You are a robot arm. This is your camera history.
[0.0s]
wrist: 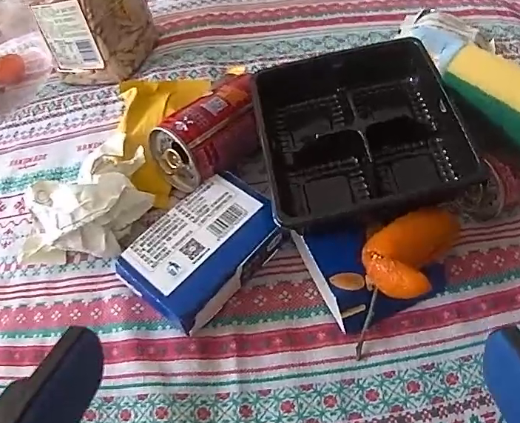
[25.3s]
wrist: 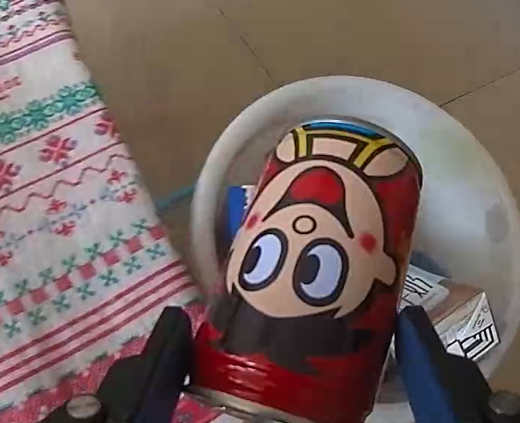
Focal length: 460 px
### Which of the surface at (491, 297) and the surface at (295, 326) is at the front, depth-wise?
The surface at (295, 326).

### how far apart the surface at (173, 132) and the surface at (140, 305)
0.423 m.

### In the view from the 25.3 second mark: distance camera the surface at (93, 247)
0.175 m.

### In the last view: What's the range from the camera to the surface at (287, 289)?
0.102 m.

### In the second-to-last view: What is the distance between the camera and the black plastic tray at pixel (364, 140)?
0.245 m.

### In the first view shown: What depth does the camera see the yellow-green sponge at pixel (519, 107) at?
0.208 m.

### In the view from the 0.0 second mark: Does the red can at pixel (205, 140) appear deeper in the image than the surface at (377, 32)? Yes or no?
No.

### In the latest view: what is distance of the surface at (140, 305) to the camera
0.170 m.

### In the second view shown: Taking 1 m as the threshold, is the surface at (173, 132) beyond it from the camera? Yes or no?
No.

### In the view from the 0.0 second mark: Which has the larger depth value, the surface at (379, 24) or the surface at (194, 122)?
The surface at (379, 24).

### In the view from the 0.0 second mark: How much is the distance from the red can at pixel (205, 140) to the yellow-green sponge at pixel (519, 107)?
0.180 m.

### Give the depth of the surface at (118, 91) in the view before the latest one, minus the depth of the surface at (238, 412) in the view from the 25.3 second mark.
0.291 m.

